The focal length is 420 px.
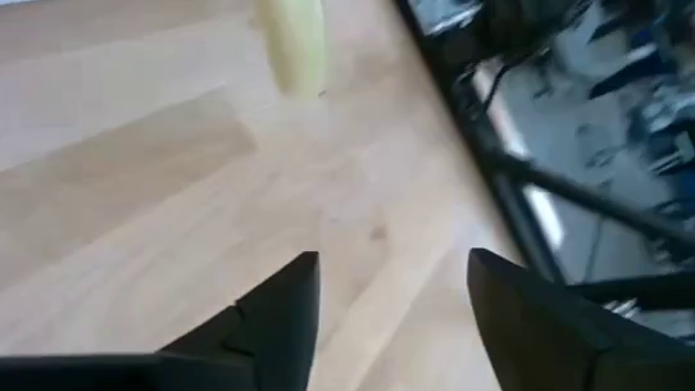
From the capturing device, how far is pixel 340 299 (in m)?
0.31

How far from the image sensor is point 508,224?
21.14 inches

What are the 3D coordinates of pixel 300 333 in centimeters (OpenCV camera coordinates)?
(-0.9, 2.8, 8.3)

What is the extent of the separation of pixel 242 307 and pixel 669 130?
180.25 inches

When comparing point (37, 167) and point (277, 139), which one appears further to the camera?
point (277, 139)

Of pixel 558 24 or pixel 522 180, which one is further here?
pixel 522 180

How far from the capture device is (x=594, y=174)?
394.0 cm

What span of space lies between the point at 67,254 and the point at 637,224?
51.8 centimetres

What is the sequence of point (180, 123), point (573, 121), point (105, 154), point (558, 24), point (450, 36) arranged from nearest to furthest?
1. point (105, 154)
2. point (180, 123)
3. point (558, 24)
4. point (450, 36)
5. point (573, 121)

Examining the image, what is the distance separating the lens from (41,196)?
197 millimetres

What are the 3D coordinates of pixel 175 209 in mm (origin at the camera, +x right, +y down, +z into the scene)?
(-100, 8, 241)

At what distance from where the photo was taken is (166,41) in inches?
10.39

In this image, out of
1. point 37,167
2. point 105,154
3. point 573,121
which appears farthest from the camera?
point 573,121

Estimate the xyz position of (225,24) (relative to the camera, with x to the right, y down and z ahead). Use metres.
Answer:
(-0.089, -0.124, 0.300)

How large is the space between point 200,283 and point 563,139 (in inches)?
155.26

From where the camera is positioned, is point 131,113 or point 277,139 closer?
point 131,113

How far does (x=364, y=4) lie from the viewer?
436mm

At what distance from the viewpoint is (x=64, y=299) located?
19.3 centimetres

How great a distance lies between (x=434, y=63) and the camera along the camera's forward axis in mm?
489

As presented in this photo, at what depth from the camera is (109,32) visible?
0.24 m

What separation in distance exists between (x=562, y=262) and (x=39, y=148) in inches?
23.99

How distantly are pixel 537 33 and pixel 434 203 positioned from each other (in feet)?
0.67

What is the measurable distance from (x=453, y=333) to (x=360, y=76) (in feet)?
0.87
